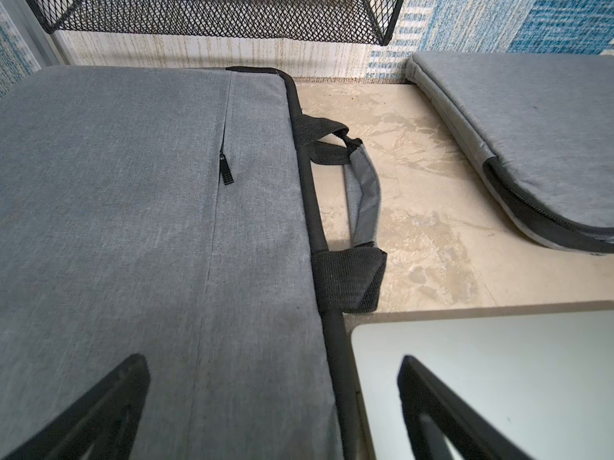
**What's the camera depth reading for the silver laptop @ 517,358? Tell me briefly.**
Roughly 17.0 cm.

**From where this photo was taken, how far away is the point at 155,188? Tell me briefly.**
The camera is 18.6 cm from the point at 155,188.

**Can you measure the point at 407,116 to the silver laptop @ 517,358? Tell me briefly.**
They're about 26.4 cm apart.

